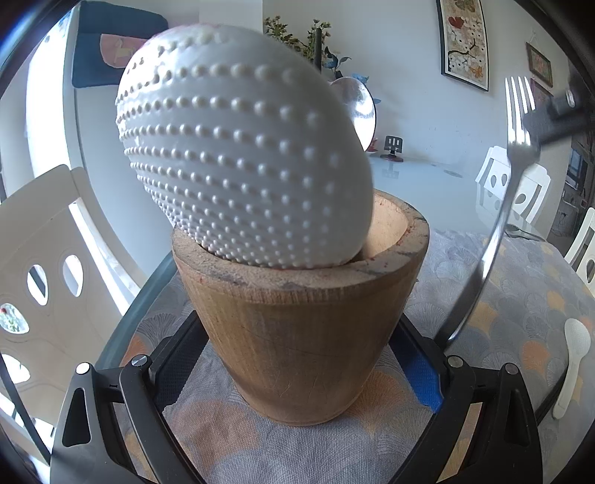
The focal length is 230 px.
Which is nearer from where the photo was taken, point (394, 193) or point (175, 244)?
point (175, 244)

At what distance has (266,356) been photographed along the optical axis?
0.202 feet

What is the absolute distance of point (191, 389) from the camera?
0.126 meters

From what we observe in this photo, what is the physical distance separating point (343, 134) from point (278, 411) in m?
0.119

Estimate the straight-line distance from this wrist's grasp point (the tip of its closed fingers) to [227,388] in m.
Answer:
0.075

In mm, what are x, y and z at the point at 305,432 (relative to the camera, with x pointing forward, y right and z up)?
(107, 7, -111)

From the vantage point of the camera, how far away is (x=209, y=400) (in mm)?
122

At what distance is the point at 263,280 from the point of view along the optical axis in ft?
0.160

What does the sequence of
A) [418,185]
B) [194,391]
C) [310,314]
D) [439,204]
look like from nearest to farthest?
[310,314], [194,391], [439,204], [418,185]

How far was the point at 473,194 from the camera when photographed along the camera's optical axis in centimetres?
49.4

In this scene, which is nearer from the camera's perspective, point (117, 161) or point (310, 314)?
point (310, 314)

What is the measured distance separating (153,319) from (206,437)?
0.118 metres

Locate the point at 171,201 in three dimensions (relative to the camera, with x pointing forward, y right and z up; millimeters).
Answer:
(51, -31, 12)

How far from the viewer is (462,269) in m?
0.225

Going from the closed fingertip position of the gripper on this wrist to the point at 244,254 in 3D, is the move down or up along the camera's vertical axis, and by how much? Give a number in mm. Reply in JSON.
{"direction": "up", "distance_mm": 34}

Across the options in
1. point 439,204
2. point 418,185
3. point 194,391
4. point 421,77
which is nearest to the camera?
point 194,391

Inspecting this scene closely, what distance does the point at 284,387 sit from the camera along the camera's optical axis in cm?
7.5

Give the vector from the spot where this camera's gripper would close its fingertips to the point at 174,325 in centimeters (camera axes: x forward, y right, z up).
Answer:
(4.1, -10.4, -3.1)

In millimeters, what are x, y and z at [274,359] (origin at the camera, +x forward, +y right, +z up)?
(62, -6, -32)

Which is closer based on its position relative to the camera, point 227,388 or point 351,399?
point 351,399

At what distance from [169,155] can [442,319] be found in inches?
8.87

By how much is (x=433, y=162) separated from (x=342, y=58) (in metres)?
0.566

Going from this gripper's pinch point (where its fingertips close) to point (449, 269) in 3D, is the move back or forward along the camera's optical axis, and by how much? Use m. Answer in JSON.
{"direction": "forward", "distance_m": 0.097}

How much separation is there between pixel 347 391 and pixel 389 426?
2.46 inches

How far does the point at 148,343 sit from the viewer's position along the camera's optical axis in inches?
5.91

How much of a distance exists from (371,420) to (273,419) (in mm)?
62

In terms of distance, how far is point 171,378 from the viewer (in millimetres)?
69
